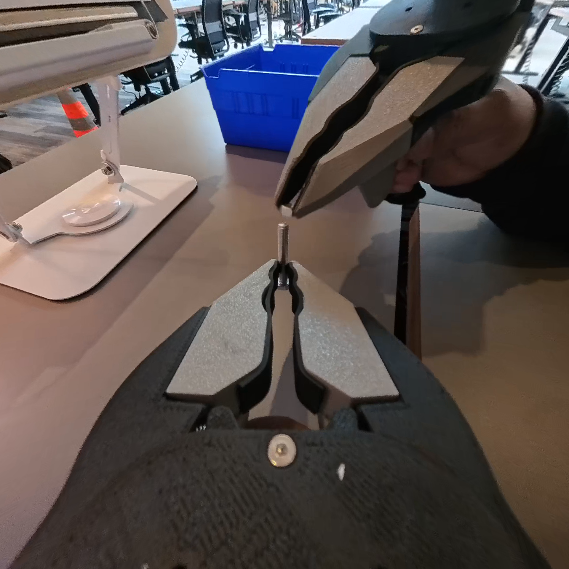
Which is closer to where the photo was taken from, the table near (492,338) or the nut near (286,211)? Tell me briefly.
Pretty sure it's the nut.
Between the bolt near (282,243) and the nut near (286,211), what's the distance in cm? Tell me briefly.
1.7 centimetres or so.
How much is the distance from the surface at (495,181) to the table near (492,338) in cm? Tell me briefly.
Estimated: 12.3 centimetres.
Compute the depth of the bolt near (282,243) in camera coordinates. Use cm. Tell me briefly.
It's about 13.3 centimetres away.
Distance from camera: which is greater, the surface at (495,181) or the surface at (540,259)? Tell me briefly.
The surface at (540,259).
